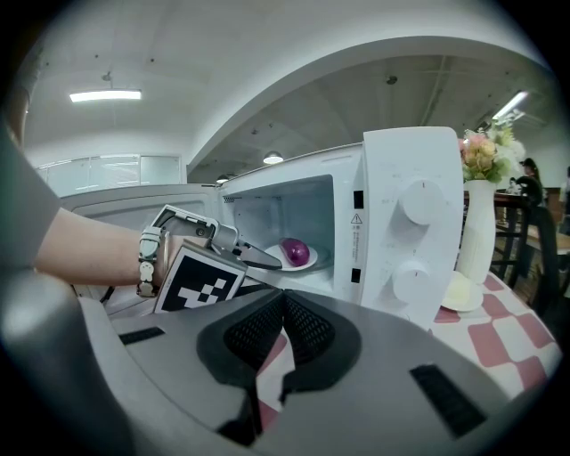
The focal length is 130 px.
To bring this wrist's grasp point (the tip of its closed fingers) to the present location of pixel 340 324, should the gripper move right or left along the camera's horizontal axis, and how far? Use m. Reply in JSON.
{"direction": "right", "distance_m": 0.036}

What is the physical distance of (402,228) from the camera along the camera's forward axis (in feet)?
0.335

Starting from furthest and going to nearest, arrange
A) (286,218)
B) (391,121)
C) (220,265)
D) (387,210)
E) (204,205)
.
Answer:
1. (391,121)
2. (286,218)
3. (204,205)
4. (387,210)
5. (220,265)

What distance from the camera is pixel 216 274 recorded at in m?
0.084

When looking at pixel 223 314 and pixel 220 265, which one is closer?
pixel 223 314

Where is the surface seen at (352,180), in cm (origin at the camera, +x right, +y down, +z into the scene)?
(8.3, -5.7, 15.2)

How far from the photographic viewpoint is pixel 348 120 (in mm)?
2594

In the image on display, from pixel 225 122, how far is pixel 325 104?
208.2 cm

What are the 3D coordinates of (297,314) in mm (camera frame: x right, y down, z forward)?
(8, 62, 84)

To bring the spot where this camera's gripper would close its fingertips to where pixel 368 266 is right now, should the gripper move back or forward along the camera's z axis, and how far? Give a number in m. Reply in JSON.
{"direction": "forward", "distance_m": 0.021}

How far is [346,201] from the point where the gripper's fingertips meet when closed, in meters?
0.132

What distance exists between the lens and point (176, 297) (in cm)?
6.7

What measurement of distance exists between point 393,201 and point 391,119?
4.200 m

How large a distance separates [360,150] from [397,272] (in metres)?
0.142

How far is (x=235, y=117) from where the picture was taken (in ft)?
4.552

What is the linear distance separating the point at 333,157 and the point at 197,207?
0.303 metres

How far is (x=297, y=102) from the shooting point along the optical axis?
212.7 centimetres

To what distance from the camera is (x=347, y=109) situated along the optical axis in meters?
2.198

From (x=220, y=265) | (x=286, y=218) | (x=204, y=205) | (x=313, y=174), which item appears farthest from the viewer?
(x=286, y=218)

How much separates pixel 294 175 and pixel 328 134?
4.188 m

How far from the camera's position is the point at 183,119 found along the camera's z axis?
196.4 centimetres

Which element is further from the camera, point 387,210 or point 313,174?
point 313,174

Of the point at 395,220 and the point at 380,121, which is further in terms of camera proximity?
the point at 380,121

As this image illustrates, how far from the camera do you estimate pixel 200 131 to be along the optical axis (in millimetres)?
2000

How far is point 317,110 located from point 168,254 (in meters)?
3.503

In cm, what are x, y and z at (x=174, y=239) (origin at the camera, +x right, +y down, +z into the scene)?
(-10.3, 1.2, 10.3)

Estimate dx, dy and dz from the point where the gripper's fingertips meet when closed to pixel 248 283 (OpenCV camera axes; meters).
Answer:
(-0.086, 0.091, 0.210)
